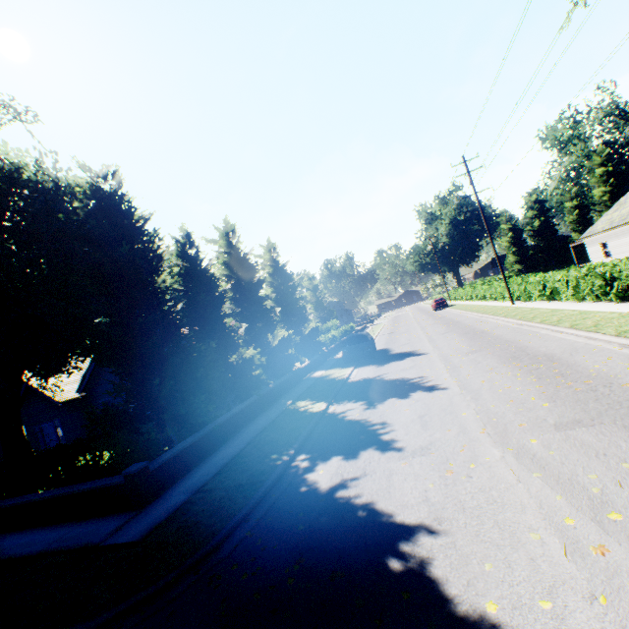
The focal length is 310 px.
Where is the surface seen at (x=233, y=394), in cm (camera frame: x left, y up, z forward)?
(385, -380, 1491)

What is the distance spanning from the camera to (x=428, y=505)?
4.49m

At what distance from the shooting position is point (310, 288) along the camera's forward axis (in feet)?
230

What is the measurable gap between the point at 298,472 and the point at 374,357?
13489 mm

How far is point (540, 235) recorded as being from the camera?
168 ft

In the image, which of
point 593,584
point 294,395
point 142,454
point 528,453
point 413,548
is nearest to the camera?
point 593,584

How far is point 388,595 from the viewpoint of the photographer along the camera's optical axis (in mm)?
3287

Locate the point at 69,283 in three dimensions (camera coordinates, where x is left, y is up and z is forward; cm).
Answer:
(998, 126, 1280)

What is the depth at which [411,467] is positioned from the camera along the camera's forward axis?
18.6 ft

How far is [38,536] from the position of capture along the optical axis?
7.64 metres

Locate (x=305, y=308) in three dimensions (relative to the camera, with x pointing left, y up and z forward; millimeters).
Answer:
(735, 503, 24766)

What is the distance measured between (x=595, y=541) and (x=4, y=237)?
15062mm

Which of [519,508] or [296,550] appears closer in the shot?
[519,508]

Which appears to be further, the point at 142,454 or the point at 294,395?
the point at 294,395

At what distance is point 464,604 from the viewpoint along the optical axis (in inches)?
116

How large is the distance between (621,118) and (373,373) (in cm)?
7553

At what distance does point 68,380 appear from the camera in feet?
71.1

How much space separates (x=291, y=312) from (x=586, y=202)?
62.2 m

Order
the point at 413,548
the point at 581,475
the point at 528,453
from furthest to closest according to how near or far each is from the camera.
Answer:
the point at 528,453 > the point at 581,475 > the point at 413,548

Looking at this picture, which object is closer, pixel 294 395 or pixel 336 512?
pixel 336 512

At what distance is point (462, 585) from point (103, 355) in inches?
411

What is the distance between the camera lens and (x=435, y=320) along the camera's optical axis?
3080cm

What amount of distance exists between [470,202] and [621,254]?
4963 centimetres
